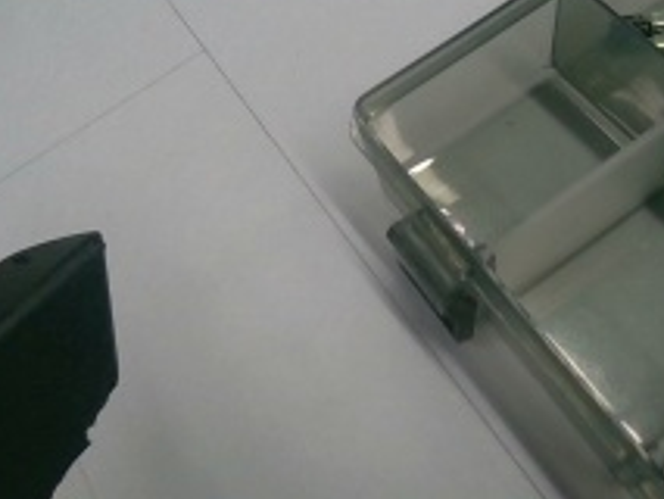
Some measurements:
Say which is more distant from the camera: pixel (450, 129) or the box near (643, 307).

Pixel (450, 129), it's more distant.

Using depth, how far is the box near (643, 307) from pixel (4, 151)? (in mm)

Best guess: 204 millimeters.

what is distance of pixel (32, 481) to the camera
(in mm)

Depth: 76 millimeters.

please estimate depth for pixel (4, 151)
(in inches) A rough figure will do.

It's 9 inches away.

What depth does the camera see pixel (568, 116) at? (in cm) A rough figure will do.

It's roughly 19 centimeters from the lens.

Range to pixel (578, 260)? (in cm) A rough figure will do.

Close to 17 centimeters.

